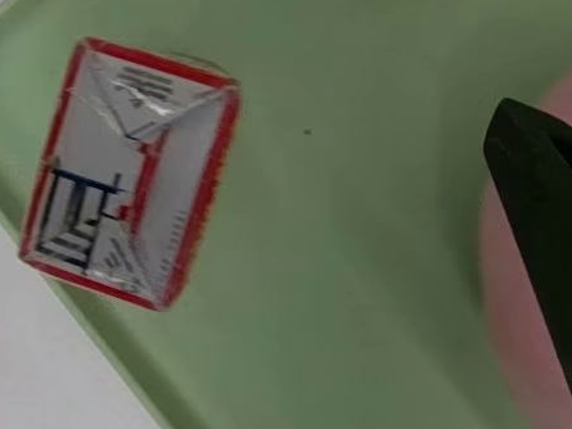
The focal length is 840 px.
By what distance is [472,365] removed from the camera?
25.4cm

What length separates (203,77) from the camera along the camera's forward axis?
0.523 feet

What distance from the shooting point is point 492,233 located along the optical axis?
0.680 feet

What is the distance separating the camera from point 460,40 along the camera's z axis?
0.252 meters

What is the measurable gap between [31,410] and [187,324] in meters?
0.057

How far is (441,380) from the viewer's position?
0.254 m

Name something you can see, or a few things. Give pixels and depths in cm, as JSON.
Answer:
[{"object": "small red drink carton", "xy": [130, 172], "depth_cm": 16.0}]

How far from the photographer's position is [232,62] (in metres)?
0.252

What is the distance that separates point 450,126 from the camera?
9.95 inches

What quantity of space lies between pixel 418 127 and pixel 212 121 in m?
0.106

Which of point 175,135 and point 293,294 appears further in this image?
point 293,294

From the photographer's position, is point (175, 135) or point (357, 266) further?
point (357, 266)

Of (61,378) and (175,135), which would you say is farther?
(61,378)

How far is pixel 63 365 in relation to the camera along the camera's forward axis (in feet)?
0.837

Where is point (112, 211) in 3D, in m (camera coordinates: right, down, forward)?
(-0.034, -0.001, 0.161)

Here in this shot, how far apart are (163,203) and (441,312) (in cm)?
11.7

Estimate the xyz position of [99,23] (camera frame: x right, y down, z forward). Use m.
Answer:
(-0.057, -0.059, 0.251)

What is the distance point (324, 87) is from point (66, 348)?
112mm
